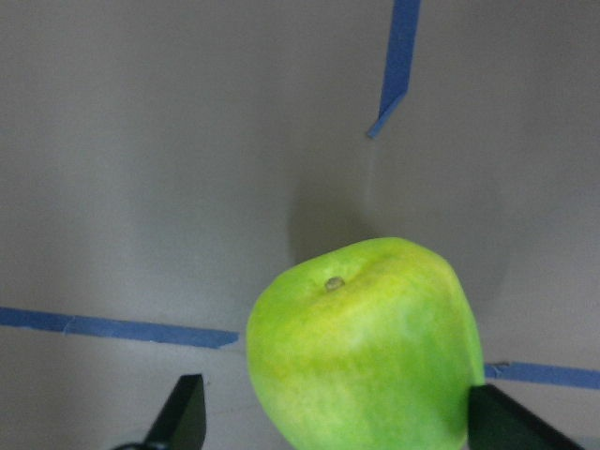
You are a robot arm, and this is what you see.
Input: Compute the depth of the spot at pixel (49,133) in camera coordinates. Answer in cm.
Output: 19 centimetres.
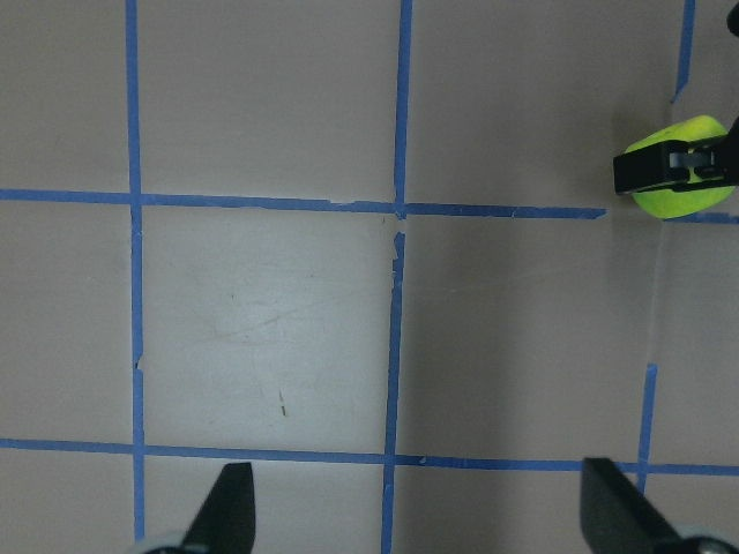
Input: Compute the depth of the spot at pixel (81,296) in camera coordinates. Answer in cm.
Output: 50 centimetres.
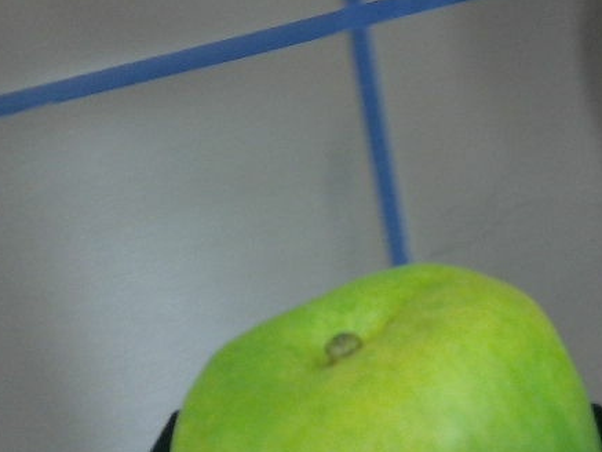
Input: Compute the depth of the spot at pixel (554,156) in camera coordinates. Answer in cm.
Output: 30 centimetres.
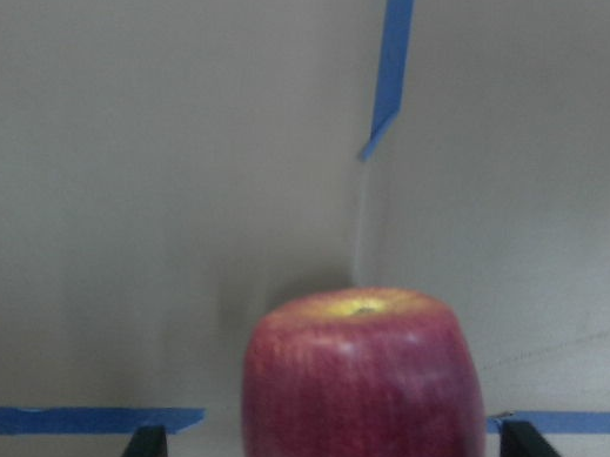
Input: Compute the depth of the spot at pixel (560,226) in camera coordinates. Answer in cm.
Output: 22 centimetres.
